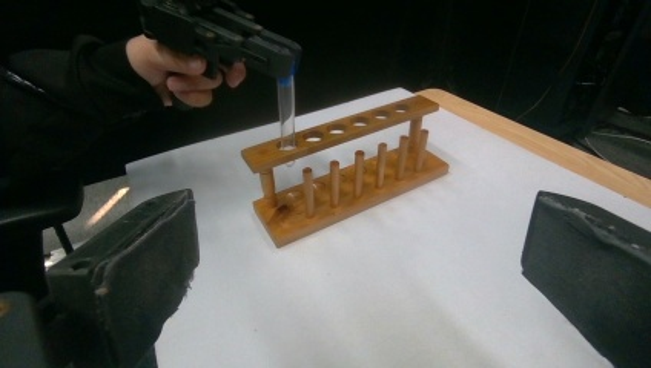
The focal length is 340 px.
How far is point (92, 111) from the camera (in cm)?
33.1
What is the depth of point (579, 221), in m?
0.070
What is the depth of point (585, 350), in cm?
24.8
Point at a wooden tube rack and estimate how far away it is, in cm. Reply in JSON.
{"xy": [312, 204], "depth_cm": 34.8}
